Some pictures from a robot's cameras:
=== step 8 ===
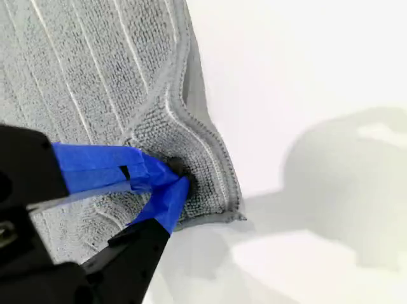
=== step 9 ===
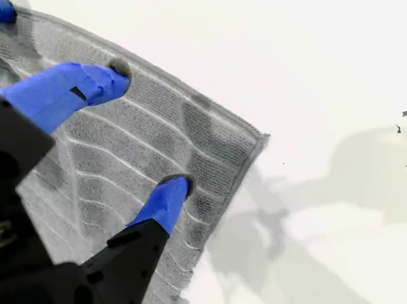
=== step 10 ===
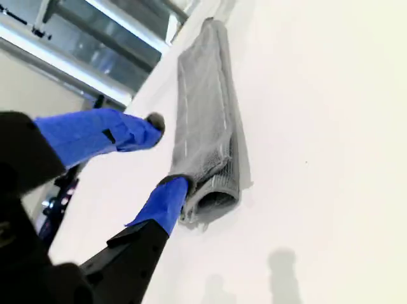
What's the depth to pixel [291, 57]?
27 cm
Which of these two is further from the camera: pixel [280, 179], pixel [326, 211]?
pixel [280, 179]
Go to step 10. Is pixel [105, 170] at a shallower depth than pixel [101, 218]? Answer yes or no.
no
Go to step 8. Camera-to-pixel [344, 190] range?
11 cm
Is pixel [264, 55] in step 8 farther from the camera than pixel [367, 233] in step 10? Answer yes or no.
no
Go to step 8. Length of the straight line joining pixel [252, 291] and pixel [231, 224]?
4 cm
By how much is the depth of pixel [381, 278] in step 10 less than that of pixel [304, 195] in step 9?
3 cm
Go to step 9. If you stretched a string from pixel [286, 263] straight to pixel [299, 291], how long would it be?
2 cm
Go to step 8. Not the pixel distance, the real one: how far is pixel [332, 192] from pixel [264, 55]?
6 cm
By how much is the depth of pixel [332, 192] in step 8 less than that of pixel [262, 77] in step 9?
4 cm
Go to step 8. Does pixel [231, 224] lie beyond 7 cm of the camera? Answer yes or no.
yes
